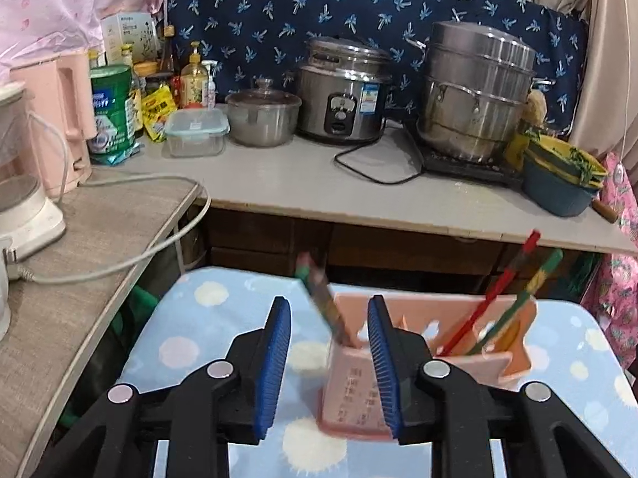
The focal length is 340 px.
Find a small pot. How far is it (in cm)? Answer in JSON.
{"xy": [264, 116], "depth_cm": 74.7}
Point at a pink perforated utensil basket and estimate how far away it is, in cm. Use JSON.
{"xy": [349, 394], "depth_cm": 24.2}
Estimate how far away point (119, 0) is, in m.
0.684
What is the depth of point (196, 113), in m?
0.765
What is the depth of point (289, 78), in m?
1.041
